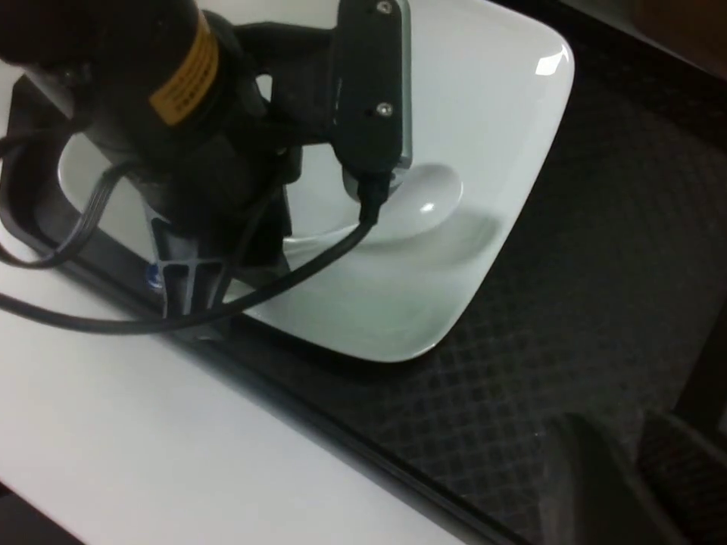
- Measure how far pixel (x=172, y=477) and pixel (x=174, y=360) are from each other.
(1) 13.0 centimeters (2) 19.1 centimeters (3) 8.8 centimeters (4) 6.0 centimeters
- 4
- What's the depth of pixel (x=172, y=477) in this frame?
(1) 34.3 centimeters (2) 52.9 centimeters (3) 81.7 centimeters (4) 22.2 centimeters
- 1
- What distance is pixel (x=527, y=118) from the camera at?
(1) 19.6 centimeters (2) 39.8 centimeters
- 2
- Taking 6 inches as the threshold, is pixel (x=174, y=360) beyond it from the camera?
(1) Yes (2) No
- 1
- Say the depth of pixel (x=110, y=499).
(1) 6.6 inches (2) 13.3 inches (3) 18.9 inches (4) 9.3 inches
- 2
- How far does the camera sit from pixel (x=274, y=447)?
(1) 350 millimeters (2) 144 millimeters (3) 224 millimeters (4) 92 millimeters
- 1
